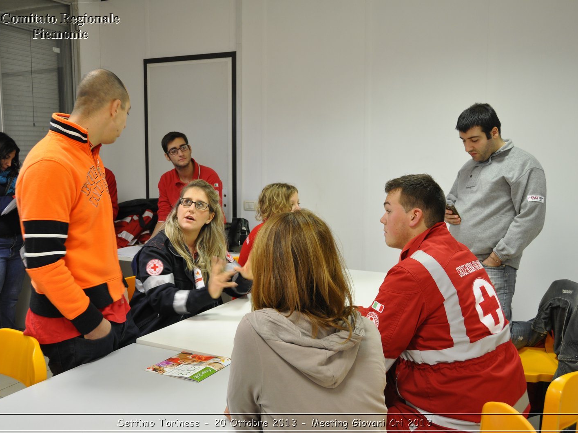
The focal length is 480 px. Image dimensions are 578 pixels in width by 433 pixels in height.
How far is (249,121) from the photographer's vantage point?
4.58 m

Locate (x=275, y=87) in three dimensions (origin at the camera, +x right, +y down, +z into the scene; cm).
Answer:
(-13, -119, 444)

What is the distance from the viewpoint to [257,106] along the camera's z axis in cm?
454

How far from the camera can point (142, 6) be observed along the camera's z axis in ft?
16.1

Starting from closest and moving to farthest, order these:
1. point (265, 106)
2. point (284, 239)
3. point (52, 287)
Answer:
point (284, 239) → point (52, 287) → point (265, 106)

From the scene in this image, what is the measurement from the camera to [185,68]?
4784 millimetres

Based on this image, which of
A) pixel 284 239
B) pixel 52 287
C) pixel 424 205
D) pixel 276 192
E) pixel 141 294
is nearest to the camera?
pixel 284 239

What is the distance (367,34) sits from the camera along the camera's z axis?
4.01 meters

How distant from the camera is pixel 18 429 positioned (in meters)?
1.22

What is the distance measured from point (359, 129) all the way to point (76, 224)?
2940 mm

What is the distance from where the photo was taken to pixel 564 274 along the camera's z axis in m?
3.46

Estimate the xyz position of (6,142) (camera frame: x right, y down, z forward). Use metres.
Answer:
(-2.02, -0.53, 3.39)

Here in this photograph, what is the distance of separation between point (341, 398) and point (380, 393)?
115mm

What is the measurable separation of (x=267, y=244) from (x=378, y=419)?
0.49 m

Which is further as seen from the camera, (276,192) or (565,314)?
(276,192)

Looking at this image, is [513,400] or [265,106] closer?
[513,400]

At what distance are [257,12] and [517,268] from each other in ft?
10.2

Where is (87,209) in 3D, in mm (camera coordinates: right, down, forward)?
(-682, -23, 1615)

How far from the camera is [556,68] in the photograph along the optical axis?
134 inches

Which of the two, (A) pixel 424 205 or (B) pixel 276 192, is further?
(B) pixel 276 192

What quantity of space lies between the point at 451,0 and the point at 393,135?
1.08 meters

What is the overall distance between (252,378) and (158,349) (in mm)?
846

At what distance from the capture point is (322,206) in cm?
435
